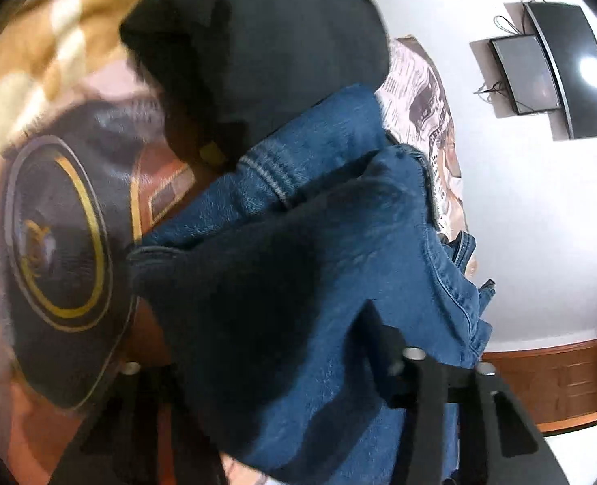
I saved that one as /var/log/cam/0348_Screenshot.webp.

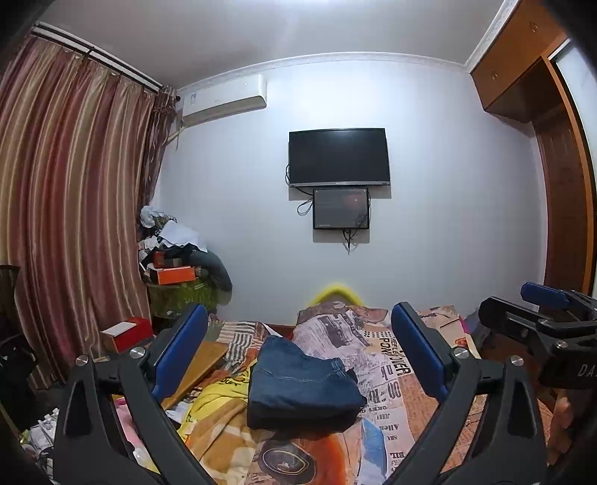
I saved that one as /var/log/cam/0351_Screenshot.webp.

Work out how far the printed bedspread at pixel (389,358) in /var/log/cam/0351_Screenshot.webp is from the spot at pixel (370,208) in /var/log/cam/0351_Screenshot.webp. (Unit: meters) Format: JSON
{"answer_m": 1.169}

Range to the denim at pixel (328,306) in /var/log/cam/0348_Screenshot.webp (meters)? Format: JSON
{"answer_m": 0.082}

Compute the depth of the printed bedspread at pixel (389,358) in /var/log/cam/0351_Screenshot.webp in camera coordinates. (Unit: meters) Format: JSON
{"answer_m": 0.596}

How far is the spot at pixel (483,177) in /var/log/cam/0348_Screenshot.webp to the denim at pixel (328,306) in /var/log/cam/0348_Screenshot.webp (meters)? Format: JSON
{"answer_m": 1.419}

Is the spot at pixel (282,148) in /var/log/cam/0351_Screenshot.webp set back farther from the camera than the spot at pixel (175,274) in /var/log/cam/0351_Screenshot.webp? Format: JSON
{"answer": true}

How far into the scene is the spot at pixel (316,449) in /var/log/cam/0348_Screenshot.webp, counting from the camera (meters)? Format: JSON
{"answer_m": 0.080}

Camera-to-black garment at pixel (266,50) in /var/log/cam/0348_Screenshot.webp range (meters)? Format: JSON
{"answer_m": 0.092}

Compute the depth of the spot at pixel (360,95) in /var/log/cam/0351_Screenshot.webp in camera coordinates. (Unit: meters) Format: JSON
{"answer_m": 1.517}

